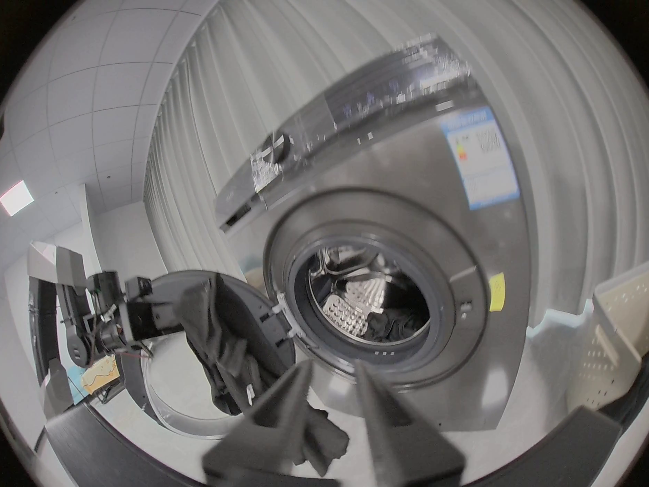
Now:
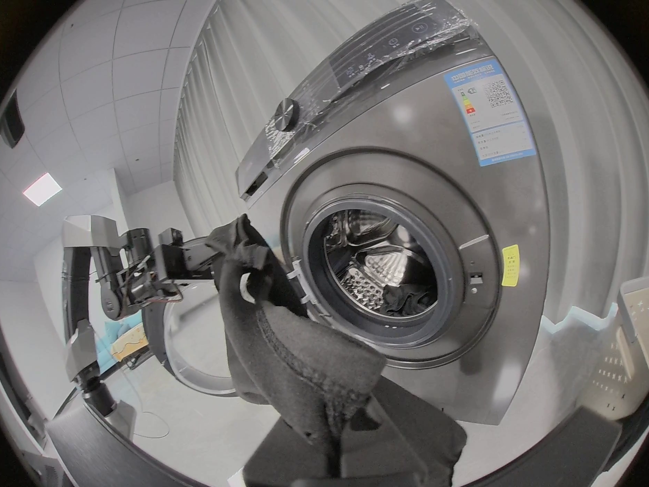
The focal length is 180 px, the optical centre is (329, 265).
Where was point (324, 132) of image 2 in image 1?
[316, 169]
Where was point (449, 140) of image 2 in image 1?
[441, 183]
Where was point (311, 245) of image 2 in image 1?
[297, 279]
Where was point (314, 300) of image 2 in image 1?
[301, 332]
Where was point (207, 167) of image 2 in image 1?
[179, 190]
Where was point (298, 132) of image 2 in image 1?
[287, 166]
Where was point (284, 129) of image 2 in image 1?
[272, 162]
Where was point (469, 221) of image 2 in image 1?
[458, 256]
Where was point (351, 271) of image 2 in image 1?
[333, 299]
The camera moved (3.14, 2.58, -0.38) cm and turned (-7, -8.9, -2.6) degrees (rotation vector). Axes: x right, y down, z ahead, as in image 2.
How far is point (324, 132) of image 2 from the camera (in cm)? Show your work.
Same point in image 1: (316, 169)
Lens distortion: too large to triangulate
Estimated depth: about 23.2 cm
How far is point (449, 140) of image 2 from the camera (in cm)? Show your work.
Same point in image 1: (441, 183)
Lens distortion: too large to triangulate
Estimated depth: about 14.8 cm
